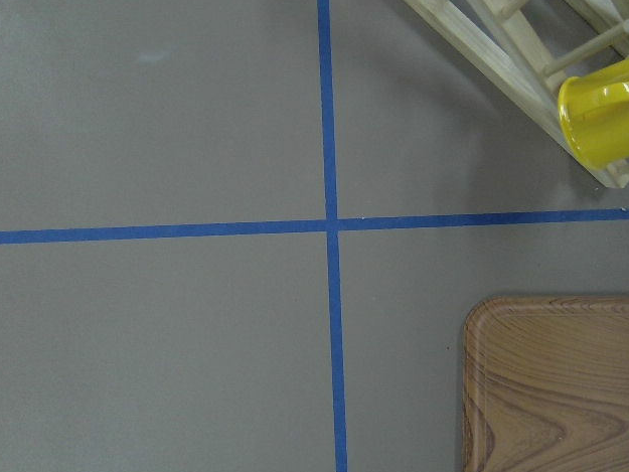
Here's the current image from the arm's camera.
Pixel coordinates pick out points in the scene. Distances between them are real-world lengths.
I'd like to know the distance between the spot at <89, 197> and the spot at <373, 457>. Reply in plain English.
From the spot at <89, 197> to the spot at <373, 457> it is 322mm.
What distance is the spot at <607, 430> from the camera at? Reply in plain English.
The distance between the lens and the spot at <607, 430> is 401mm.
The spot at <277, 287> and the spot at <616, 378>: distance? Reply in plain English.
The segment joining the spot at <277, 287> and the spot at <616, 378> has a length of 304mm.
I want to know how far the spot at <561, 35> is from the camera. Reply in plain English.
The spot at <561, 35> has a depth from the camera of 409mm.
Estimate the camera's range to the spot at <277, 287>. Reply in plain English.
The camera sees the spot at <277, 287> at a depth of 391mm.
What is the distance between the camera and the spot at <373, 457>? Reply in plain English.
The distance between the camera and the spot at <373, 457> comes out to 400mm.
